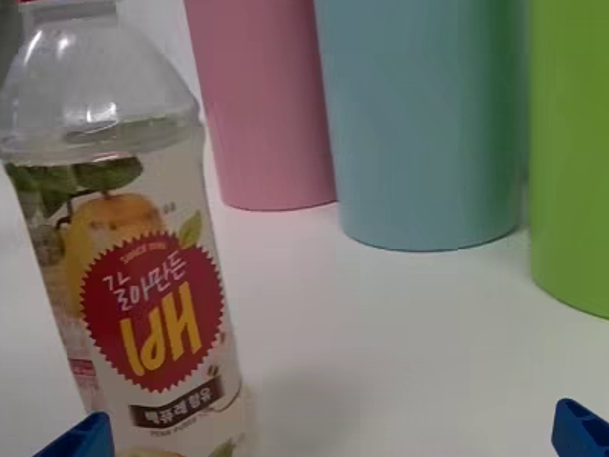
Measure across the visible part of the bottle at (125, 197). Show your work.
Physical span: about 6.0 cm
Edges: (28, 230), (202, 172)
Span in pixels = sqrt((202 - 28)^2 + (230 - 172)^2) = 183 px
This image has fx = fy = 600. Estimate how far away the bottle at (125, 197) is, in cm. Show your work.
Depth = focal length * physical span / span in pixels = 600 * 6.0 / 183 = 19.7 cm
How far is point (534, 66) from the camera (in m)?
0.334
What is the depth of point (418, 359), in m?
0.317
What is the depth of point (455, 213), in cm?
43.1
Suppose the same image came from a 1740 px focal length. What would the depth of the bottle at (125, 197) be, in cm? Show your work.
Depth = focal length * physical span / span in pixels = 1740 * 6.0 / 183 = 57.0 cm
